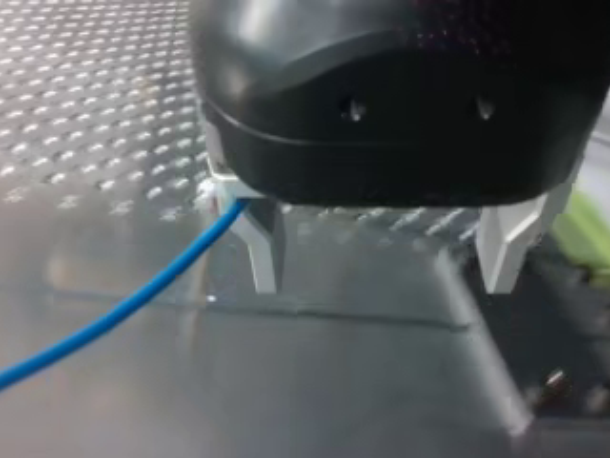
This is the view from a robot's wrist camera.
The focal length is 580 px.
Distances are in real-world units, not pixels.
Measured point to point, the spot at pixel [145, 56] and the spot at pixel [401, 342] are 27.1 centimetres apart.
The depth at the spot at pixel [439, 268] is 27.2 centimetres.
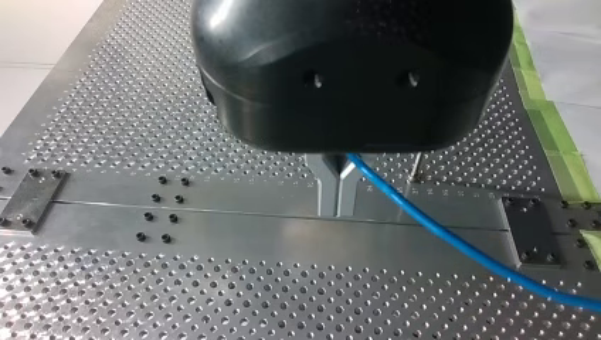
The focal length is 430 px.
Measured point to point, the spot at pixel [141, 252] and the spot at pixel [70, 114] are 29.4 centimetres apart.
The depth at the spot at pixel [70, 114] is 65.9 centimetres.
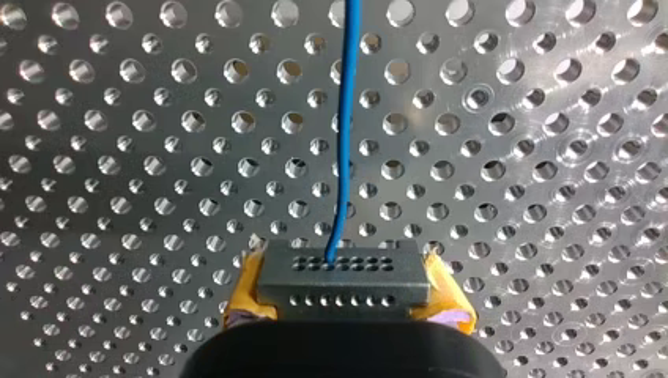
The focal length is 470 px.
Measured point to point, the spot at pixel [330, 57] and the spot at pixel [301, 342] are 12.2 centimetres apart.
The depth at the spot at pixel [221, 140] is 19.5 centimetres.
